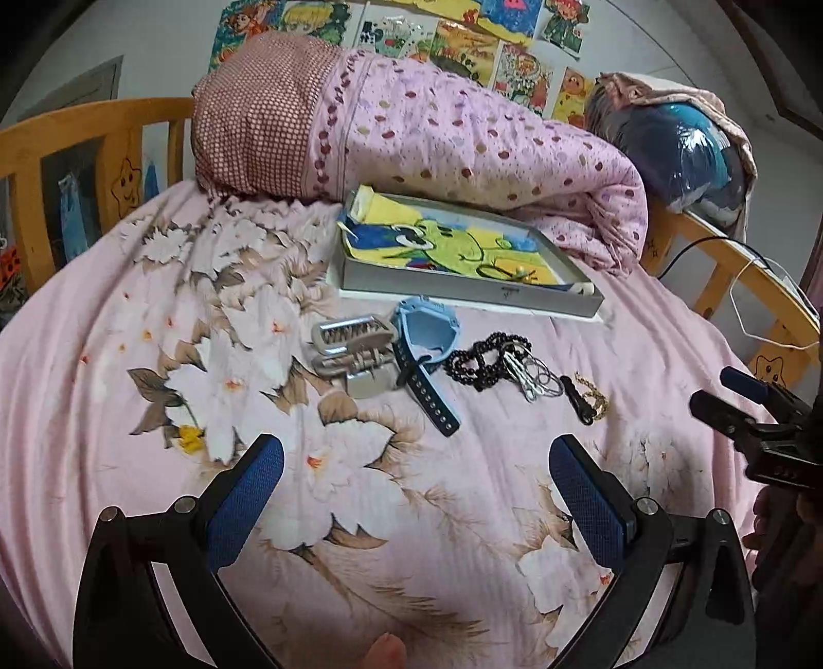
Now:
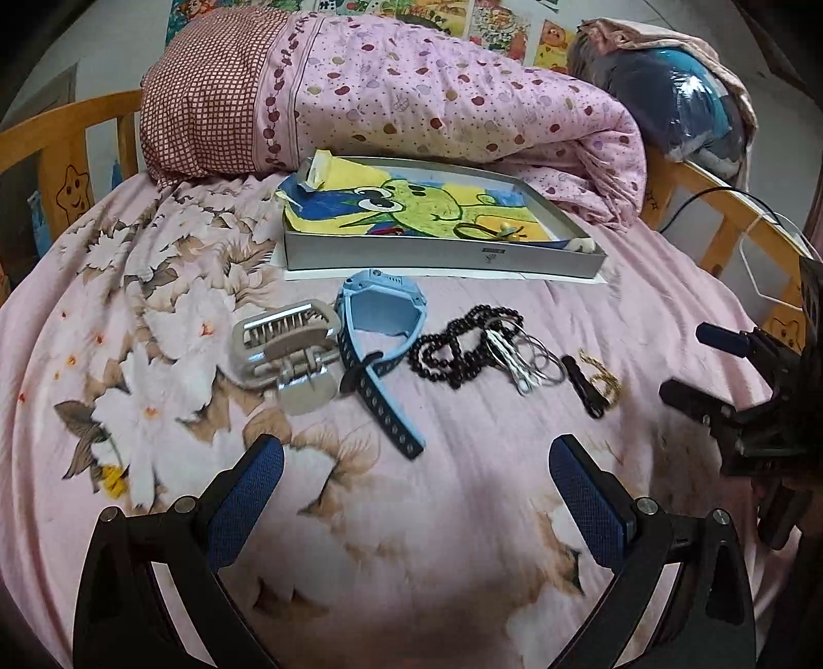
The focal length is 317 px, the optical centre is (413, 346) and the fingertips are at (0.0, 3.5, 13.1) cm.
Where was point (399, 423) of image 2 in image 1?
[442, 407]
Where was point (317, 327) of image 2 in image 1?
[384, 333]
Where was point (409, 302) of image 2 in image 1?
[447, 323]
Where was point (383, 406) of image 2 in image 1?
[430, 394]
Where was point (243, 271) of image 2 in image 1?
[304, 285]
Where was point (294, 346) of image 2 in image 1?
[366, 345]
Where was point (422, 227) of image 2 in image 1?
[450, 265]
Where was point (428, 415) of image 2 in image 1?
[460, 405]
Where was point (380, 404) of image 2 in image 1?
[428, 393]
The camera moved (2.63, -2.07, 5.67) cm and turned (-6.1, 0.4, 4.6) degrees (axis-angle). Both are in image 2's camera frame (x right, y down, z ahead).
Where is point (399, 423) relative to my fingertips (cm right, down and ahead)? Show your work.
Same point in image 1: (442, 407)
Lens distortion: small
Without the rotation = (442, 407) rotated by (6.1, -0.4, -4.6) degrees = (443, 370)
Parallax in y = 370 - 423 = -53 px
Pixels from centre = 370 - 346 = 24 px
Depth = (focal length * move down - pixels from centre * move ahead) / parallax = (317 * (-2.07) - 24 * 5.67) / (-53) = (-656.19 - 136.08) / (-53) = -792.27 / (-53) = 14.9 cm
Right of the camera = (x - centre x) * depth / focal length = (399 - 413) * 14.9 / 317 = -0.7 cm
Down from the camera = (y - centre y) * depth / focal length = (423 - 346) * 14.9 / 317 = 3.6 cm
From the fingertips = (right, down, depth) - fingertips = (-0.7, 3.6, 14.9) - (0.0, 3.5, 13.1) = (-0.7, 0.1, 1.8) cm
Would closing now pinch that exact spot? no
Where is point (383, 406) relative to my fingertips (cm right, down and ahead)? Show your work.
Same point in image 1: (430, 394)
Lens distortion: small
Without the rotation = (430, 394) rotated by (6.1, -0.4, -4.6) degrees = (430, 359)
Parallax in x = 430 - 383 = 47 px
Pixels from centre = 430 - 413 = 17 px
Depth = (focal length * move right - pixels from centre * move ahead) / parallax = (317 * 2.63 - 17 * 5.67) / 47 = (833.71 - 96.39) / 47 = 737.32 / 47 = 15.7 cm
Right of the camera = (x - centre x) * depth / focal length = (383 - 413) * 15.7 / 317 = -1.5 cm
Down from the camera = (y - centre y) * depth / focal length = (406 - 346) * 15.7 / 317 = 3.0 cm
From the fingertips = (right, down, depth) - fingertips = (-1.5, 3.0, 15.7) - (0.0, 3.5, 13.1) = (-1.5, -0.5, 2.6) cm
Would closing now pinch that exact spot? no
